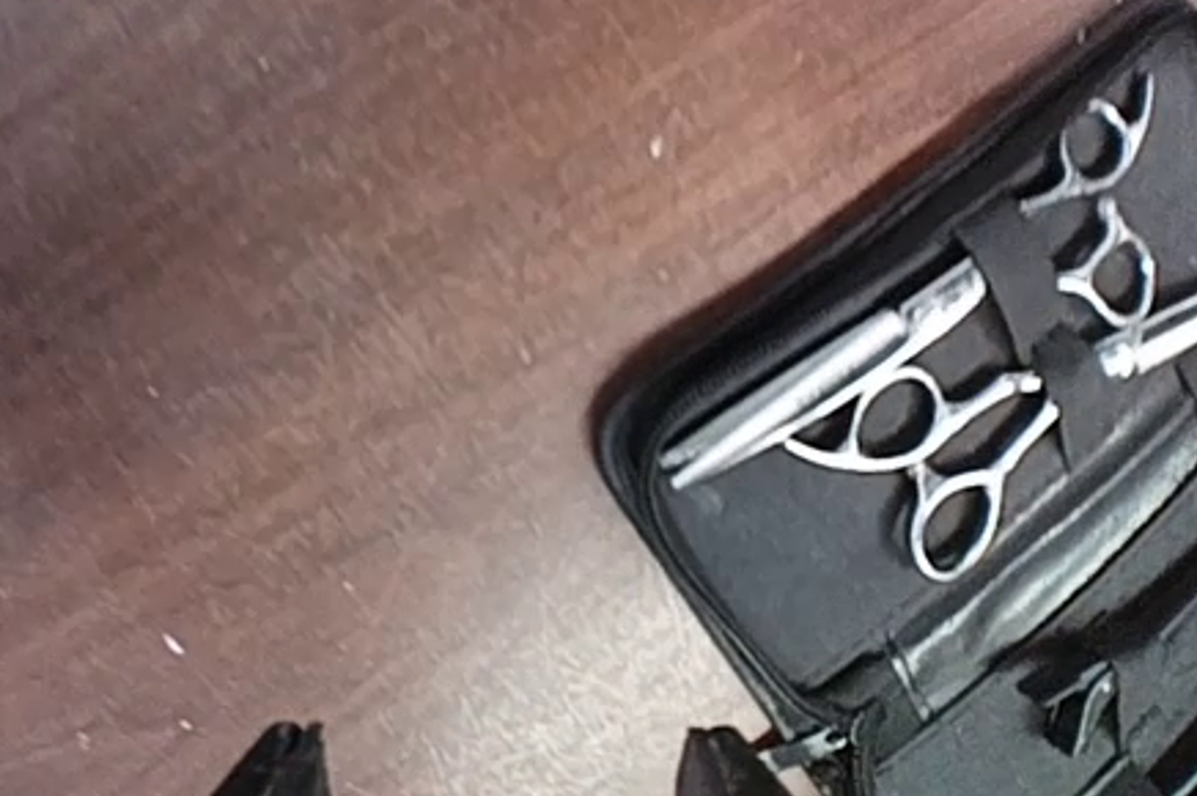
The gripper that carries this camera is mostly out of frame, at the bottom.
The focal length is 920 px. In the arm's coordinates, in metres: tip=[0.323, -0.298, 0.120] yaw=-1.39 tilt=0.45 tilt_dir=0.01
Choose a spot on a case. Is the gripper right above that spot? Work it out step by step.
Case: at (1022, 726)
Where the gripper would land: (462, 539)
Gap right in the image ≈ 0.149 m
Gap up in the image ≈ -0.060 m
Image right, in the arm's axes = (cos(yaw), sin(yaw)) = (cos(-1.39), sin(-1.39)) = (0.180, -0.984)
Image up, in the arm's axes = (-sin(yaw), cos(yaw)) = (0.984, 0.180)
Move = gap right · image right + gap up · image up = 0.149 · (0.180, -0.984) + (-0.060) · (0.984, 0.180) = (-0.032, -0.157) m
Target = tip + move = (0.323, -0.298) + (-0.032, -0.157) = (0.291, -0.455) m
Distance to move = √((-0.032)² + (-0.157)²) = 0.160 m
Lined up (within 0.02 m)? 0.160 ≥ 0.02, so no
